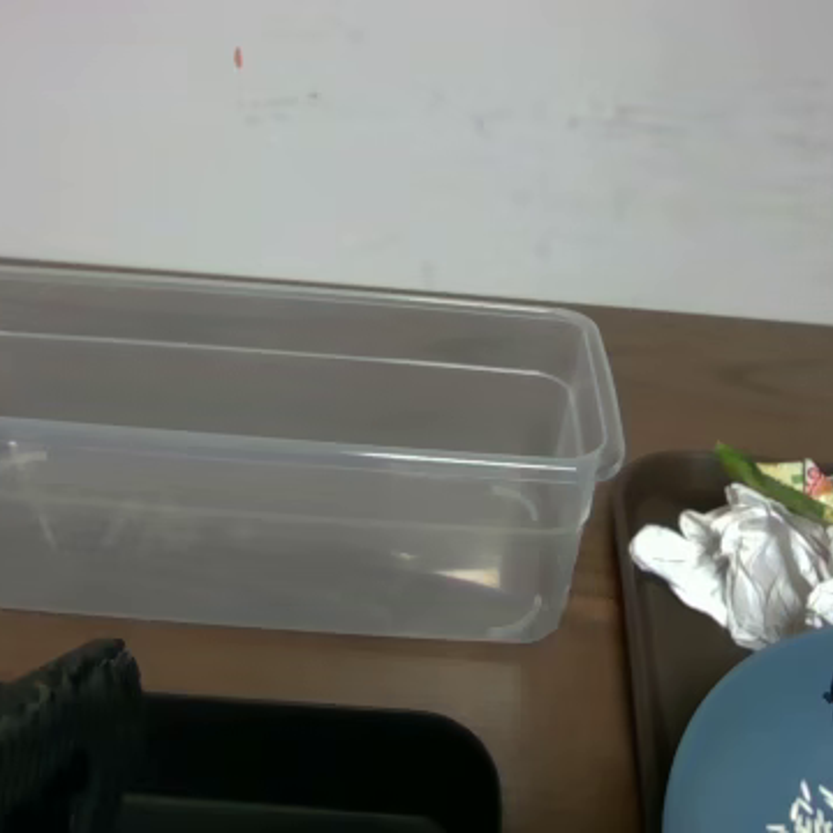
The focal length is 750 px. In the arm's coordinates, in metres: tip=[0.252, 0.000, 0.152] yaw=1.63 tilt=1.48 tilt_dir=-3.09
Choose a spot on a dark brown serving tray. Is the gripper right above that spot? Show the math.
Dark brown serving tray: pixel (681, 649)
Spot straight below the gripper: below the image
Error right in the image ≈ 0.095 m
Error up in the image ≈ 0.152 m
Image right, in the arm's axes = (cos(yaw), sin(yaw)) = (cos(1.63), sin(1.63)) = (-0.059, 0.998)
Image up, in the arm's axes = (-sin(yaw), cos(yaw)) = (-0.998, -0.059)
Move = error right * image right + error up * image up = 0.095 * (-0.059, 0.998) + 0.152 * (-0.998, -0.059) = (-0.157, 0.086) m
Target = tip + move = (0.252, 0.000) + (-0.157, 0.086) = (0.095, 0.086) m
Length of the move = sqrt((-0.157)^2 + 0.086^2) = 0.179 m
Lined up (within 0.02 m)? 0.179 >= 0.02, so no
